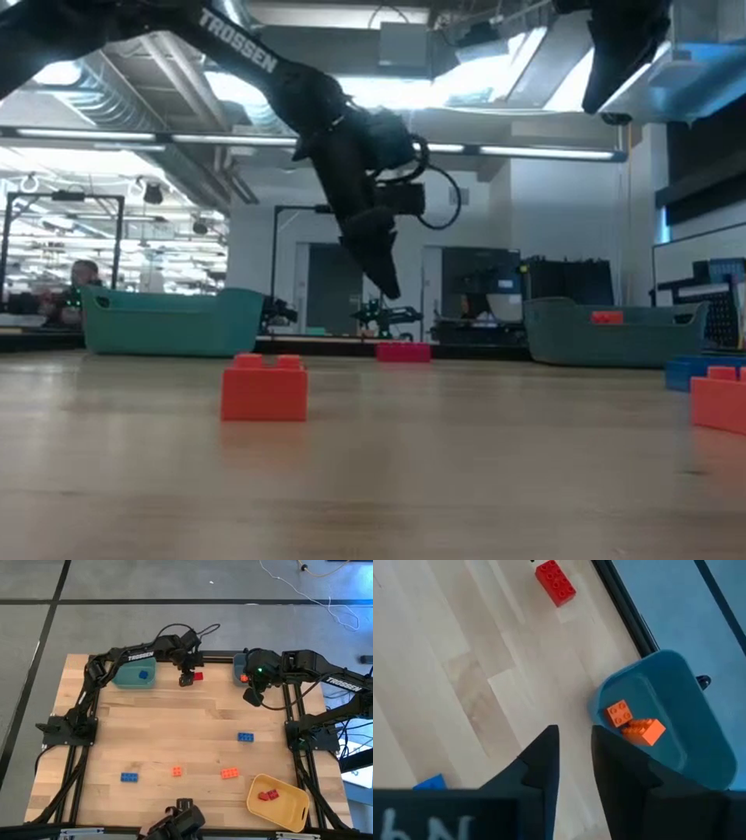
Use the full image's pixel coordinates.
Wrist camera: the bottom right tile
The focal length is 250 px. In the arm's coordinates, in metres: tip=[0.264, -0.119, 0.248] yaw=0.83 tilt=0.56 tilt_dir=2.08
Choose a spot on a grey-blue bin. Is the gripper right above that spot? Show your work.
Grey-blue bin: at (692, 728)
Spot straight below the gripper: (516, 743)
Gap right in the picture ≈ 0.262 m
Gap up in the picture ≈ 0.025 m
Picture right, in the arm's axes = (cos(yaw), sin(yaw)) = (cos(0.83), sin(0.83)) = (0.675, 0.738)
Picture up, in the arm's axes = (-sin(yaw), cos(yaw)) = (-0.738, 0.675)
Move = gap right * picture right + gap up * picture up = 0.262 * (0.675, 0.738) + 0.025 * (-0.738, 0.675) = (0.158, 0.210) m
New position = tip + move = (0.264, -0.119) + (0.158, 0.210) = (0.422, 0.091) m
Distance to move = sqrt(0.158^2 + 0.210^2) = 0.263 m
Lined up (within 0.02 m)? 0.263 >= 0.02, so no
